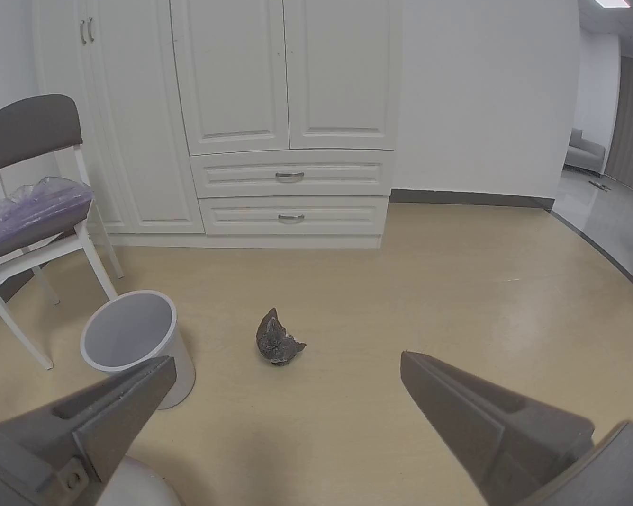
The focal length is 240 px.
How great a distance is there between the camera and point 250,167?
877 mm

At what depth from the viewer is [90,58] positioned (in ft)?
1.777

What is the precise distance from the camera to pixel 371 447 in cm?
46.8

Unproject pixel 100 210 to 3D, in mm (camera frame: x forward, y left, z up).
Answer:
(940, 1083, 200)

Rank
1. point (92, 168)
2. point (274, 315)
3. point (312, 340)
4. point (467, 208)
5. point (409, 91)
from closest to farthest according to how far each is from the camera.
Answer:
1. point (274, 315)
2. point (312, 340)
3. point (92, 168)
4. point (409, 91)
5. point (467, 208)

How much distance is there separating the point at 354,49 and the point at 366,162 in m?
0.399

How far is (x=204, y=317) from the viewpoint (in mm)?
757

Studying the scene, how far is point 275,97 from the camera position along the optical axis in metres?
0.740

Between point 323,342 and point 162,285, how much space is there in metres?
0.669

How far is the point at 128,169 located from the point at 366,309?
1121mm

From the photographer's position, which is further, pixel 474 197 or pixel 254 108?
pixel 474 197

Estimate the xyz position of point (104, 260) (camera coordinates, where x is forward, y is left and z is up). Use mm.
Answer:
(966, 1056, -55)

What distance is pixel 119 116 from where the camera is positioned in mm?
705

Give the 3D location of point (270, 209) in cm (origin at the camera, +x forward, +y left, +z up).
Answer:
(98.7, 18.8, 17.7)

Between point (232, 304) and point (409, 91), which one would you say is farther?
point (409, 91)

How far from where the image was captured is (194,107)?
0.732 m

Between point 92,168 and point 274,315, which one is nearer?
point 274,315

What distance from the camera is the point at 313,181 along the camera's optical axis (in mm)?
918

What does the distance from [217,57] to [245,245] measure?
77.9cm

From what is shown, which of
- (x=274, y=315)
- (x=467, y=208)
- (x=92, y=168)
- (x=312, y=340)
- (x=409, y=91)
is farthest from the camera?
(x=467, y=208)

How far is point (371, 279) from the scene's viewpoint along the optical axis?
951 mm

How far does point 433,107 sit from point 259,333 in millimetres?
1484

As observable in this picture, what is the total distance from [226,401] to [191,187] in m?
0.804
